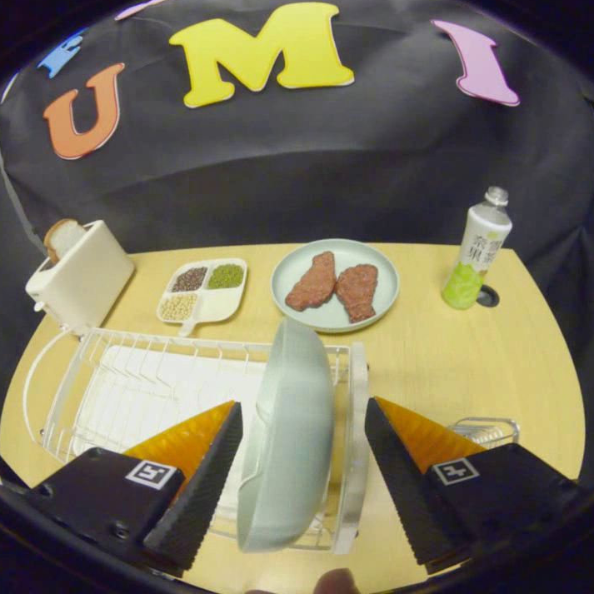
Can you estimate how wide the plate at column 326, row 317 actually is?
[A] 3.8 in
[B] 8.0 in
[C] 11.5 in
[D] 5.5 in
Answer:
B
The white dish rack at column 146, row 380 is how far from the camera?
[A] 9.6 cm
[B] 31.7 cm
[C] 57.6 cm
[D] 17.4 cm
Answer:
B
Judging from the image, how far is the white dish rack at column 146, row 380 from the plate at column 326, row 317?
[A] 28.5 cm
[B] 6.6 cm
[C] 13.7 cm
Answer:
A
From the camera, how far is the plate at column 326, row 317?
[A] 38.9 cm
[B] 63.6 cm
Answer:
A
